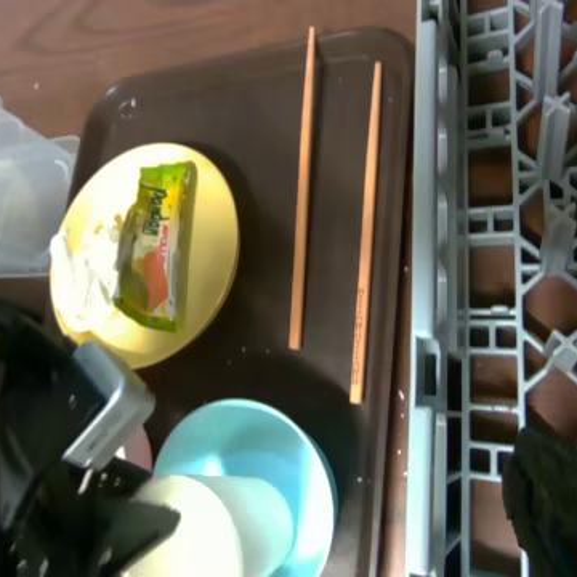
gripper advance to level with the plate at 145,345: 0.27 m
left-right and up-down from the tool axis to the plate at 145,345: 0.08 m left, 0.14 m down
